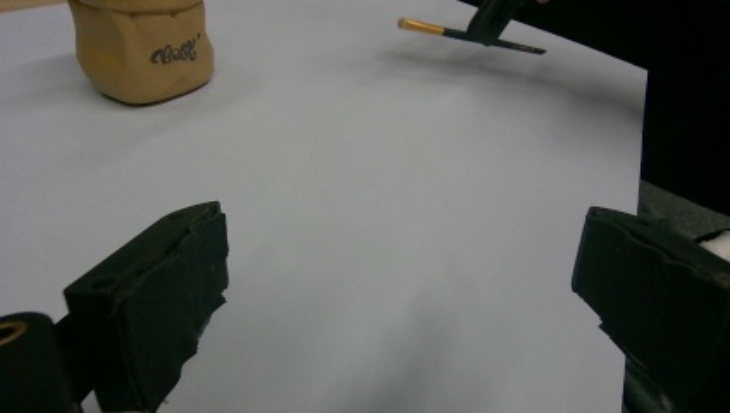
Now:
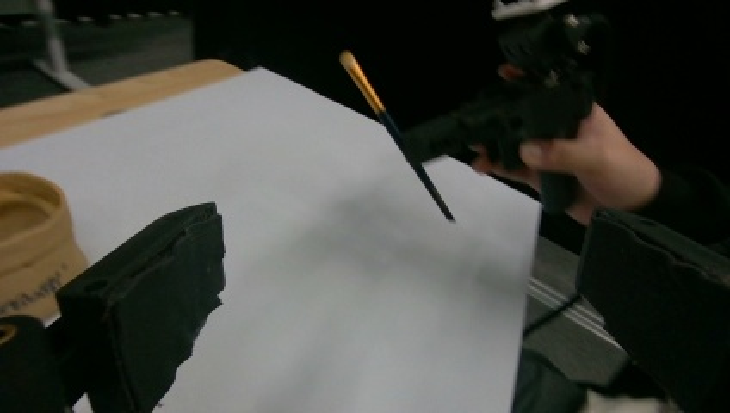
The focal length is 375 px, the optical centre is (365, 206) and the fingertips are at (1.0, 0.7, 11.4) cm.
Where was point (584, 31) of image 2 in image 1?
out of view
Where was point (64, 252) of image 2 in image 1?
[199, 22]
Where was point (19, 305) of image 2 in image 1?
[163, 58]
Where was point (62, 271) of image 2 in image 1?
[197, 39]
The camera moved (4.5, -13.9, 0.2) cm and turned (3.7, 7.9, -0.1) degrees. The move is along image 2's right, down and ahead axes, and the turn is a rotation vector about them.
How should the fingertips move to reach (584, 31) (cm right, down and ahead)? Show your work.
In image 1: out of view, so can't triangulate
Estimated depth ≈ 24.0 cm
Right of the camera ≈ 14.2 cm
Down from the camera ≈ -11.4 cm
From the fingertips = (right, down, depth) - fingertips = (14.2, -11.4, 24.0) - (1.0, 0.7, 11.4) = (13.2, -12.1, 12.6) cm
If I closed now, would that point be between the fingertips? no
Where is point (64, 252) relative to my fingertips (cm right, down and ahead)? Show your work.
In image 1: (199, 22)
Lens distortion: small
Corrected for the turn = (199, 22) rotated by (-3.7, -7.9, 0.1) degrees = (139, 39)
Shift in y = 39 - 252 = -213 px
Pixels from centre = 39 - 206 = -167 px
Depth = (focal length * move down - pixels from centre * move ahead) / shift = (375 * (-13.9) - (-167) * 0.2) / (-213) = (-5212.5 - (-33.4)) / (-213) = -5179.1 / (-213) = 24.3 cm
Right of the camera ≈ -19.7 cm
Down from the camera ≈ 3.0 cm
From the fingertips = (right, down, depth) - fingertips = (-19.7, 3.0, 24.3) - (1.0, 0.7, 11.4) = (-20.7, 2.3, 12.9) cm
If I closed now, would that point be between the fingertips? no
